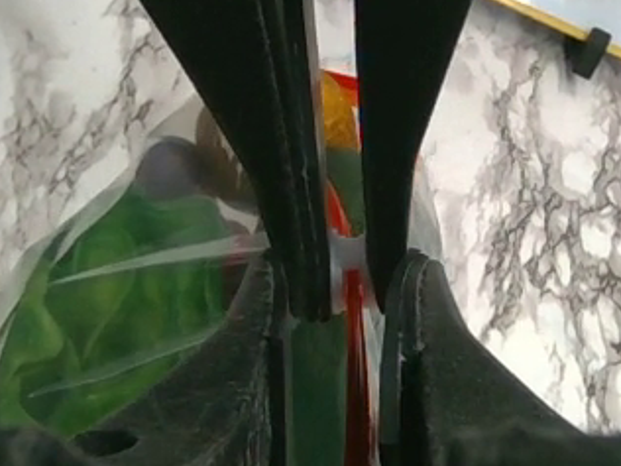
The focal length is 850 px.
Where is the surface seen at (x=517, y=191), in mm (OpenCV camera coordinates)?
(118, -23, 473)

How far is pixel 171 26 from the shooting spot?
0.353ft

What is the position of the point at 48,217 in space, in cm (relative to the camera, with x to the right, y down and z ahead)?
(-11.5, -0.8, 39.0)

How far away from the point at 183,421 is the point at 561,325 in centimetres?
38.9

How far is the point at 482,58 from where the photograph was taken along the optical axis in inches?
20.22

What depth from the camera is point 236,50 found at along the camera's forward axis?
0.110 m

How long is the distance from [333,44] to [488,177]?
0.117 metres

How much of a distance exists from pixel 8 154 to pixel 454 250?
221 mm

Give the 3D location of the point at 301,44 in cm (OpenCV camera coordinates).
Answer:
(-0.1, -2.7, 12.3)

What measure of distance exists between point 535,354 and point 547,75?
0.623 feet

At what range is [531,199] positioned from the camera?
18.63 inches

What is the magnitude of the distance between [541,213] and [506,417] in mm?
409

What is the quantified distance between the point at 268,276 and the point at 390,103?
34 millimetres

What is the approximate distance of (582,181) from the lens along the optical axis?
49.1cm

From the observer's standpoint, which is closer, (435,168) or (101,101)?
(101,101)

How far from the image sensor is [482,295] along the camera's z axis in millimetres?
436

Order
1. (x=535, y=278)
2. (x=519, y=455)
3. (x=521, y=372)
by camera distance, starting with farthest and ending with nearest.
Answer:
(x=535, y=278)
(x=521, y=372)
(x=519, y=455)

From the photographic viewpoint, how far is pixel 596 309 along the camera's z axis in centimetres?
45.2

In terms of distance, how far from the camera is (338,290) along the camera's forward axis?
15.2cm

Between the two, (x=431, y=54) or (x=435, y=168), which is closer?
(x=431, y=54)

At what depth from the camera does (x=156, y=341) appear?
0.654 ft

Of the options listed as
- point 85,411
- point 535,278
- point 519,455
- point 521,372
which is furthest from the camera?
point 535,278

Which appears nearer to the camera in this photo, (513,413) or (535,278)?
(513,413)
